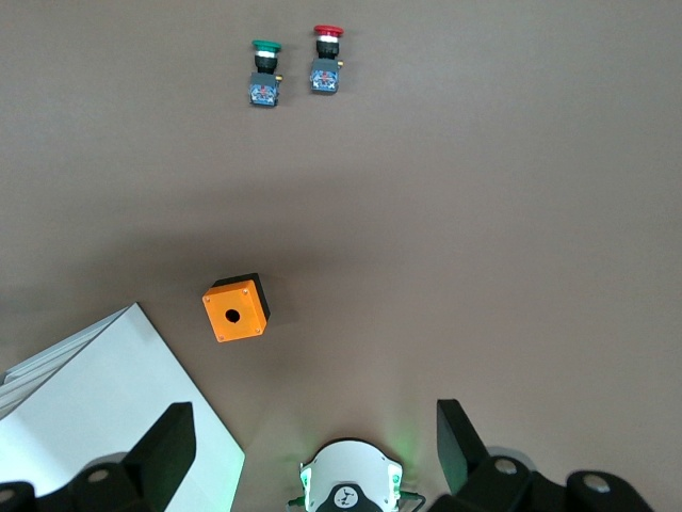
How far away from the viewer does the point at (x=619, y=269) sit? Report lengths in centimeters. 63.0
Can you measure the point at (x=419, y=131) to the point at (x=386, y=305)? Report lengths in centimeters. 27.0
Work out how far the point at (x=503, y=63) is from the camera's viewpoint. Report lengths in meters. 0.542
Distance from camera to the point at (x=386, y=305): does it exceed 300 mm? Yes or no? yes
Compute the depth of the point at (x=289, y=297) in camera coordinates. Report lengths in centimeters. 66.5
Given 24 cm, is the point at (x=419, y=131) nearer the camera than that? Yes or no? no
